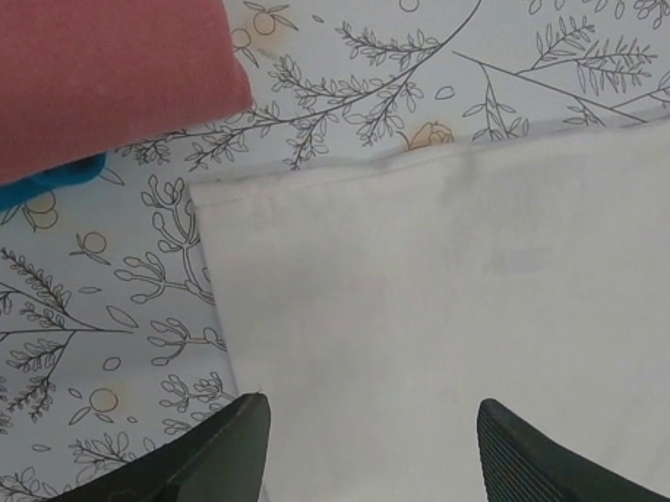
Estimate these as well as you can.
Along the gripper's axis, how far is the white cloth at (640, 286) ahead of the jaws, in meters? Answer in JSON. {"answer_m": 0.085}
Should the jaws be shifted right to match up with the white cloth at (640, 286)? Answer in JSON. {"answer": true}
